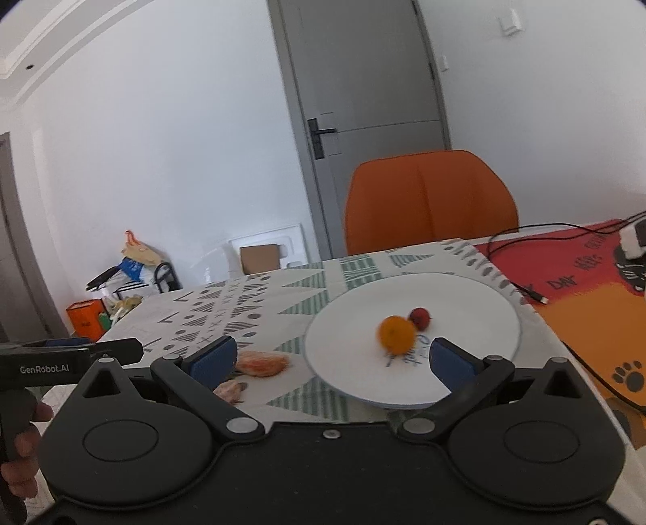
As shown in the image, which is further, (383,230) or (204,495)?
(383,230)

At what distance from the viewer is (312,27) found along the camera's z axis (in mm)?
1305

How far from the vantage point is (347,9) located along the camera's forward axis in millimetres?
1258

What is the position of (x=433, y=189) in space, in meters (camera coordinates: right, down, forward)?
(0.274, -0.210, 0.767)

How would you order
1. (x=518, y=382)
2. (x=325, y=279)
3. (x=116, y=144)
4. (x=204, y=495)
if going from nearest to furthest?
(x=204, y=495), (x=518, y=382), (x=325, y=279), (x=116, y=144)

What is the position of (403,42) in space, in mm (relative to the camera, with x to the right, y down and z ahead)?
(406, -1286, 1338)

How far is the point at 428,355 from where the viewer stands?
0.268 metres

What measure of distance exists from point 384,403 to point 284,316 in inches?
9.04

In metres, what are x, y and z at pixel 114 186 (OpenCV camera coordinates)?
(-1.475, -0.545, 1.597)

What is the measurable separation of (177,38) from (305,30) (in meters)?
0.810

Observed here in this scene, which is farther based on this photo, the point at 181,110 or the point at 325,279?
the point at 181,110

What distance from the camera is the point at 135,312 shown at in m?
0.517

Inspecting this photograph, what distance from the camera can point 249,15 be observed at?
1.254 m

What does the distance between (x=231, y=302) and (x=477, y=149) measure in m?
1.314

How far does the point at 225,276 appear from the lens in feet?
5.278

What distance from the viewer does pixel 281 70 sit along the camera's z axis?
1403 millimetres

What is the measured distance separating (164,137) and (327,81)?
1.025 metres

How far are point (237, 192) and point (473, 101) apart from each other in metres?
1.357

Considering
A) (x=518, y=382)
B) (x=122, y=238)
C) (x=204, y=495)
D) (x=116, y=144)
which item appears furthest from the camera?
(x=122, y=238)

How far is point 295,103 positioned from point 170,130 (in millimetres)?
784

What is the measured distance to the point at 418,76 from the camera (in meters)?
1.417

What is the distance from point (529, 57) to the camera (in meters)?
0.635

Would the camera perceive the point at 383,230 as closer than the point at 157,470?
No
